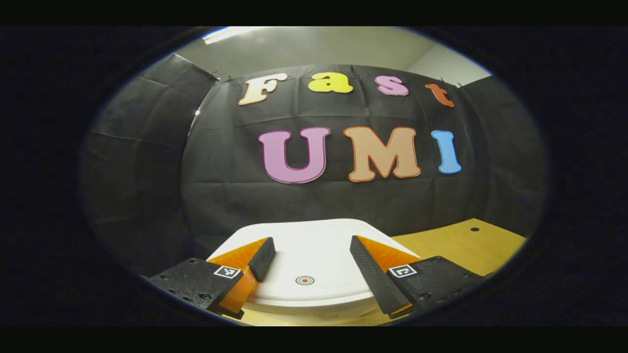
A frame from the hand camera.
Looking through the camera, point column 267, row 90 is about seventy centimetres away.
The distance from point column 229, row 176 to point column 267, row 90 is fifty-six centimetres.
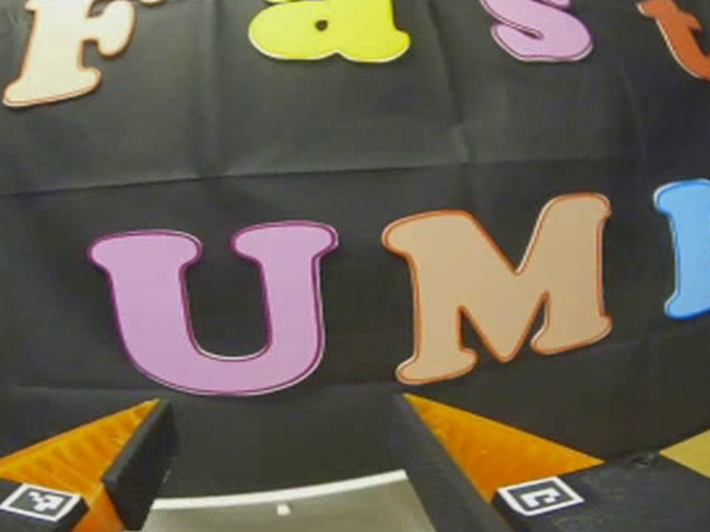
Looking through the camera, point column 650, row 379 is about sixty-five centimetres away.
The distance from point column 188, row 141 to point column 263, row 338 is thirty centimetres.
